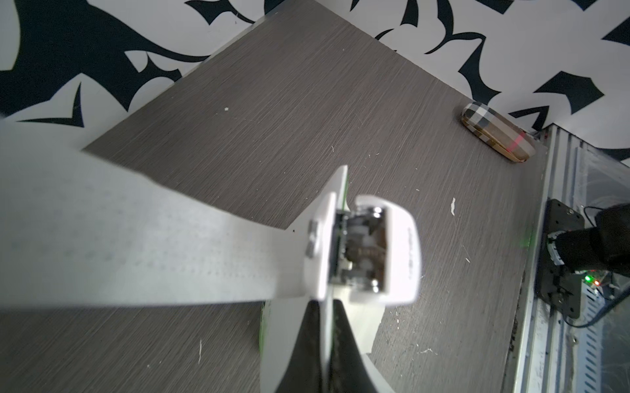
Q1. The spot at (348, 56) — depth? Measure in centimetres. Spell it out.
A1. Fifty-three centimetres

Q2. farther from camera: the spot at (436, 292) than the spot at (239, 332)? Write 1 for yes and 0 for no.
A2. 1

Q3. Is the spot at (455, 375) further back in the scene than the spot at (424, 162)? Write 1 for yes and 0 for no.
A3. 0

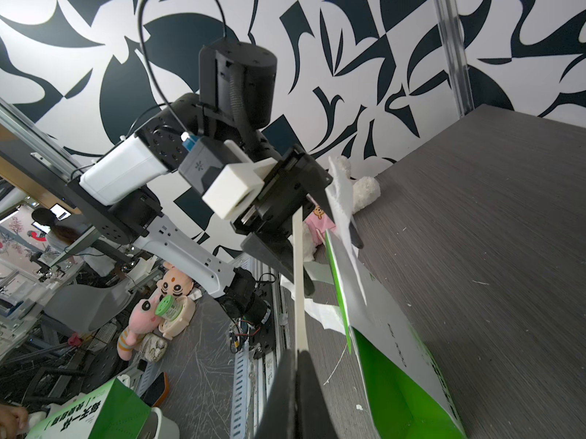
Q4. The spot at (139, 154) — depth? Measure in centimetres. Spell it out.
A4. Thirty-six centimetres

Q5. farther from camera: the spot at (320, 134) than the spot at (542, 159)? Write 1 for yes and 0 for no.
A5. 1

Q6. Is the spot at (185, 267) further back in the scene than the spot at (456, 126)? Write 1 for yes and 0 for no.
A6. 0

